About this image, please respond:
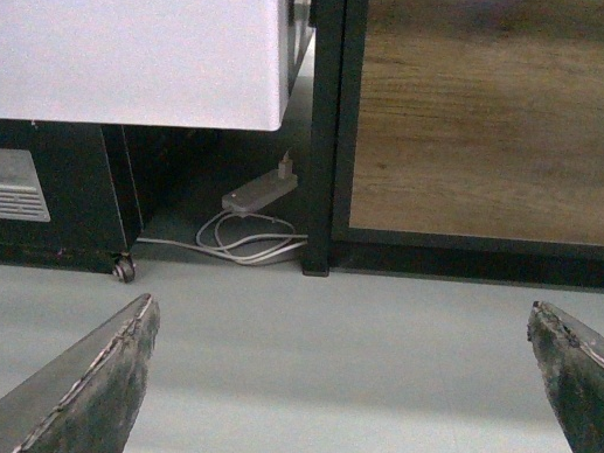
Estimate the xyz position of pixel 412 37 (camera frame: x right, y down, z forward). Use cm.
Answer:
(16.7, -28.4, 69.4)

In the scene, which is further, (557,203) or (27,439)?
(557,203)

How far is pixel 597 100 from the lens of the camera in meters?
0.716

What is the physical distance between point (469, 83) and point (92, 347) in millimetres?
748

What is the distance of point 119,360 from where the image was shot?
0.082m

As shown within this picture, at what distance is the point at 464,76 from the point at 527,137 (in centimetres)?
15.3

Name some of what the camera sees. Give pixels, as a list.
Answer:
- white power strip [256, 195]

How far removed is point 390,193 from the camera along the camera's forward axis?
2.781 ft

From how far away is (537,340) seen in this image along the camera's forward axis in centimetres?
9.6

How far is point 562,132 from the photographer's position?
0.750 meters

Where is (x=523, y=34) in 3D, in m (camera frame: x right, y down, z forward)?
(0.325, -0.282, 0.672)

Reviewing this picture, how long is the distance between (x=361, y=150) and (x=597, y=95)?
37.3cm

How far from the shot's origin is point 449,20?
2.214ft

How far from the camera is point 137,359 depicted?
3.50 inches

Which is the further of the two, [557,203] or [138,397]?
[557,203]

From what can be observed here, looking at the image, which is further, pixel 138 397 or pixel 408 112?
pixel 408 112

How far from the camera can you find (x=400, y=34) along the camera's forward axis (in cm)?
69.4

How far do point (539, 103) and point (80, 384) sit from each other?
31.54 inches
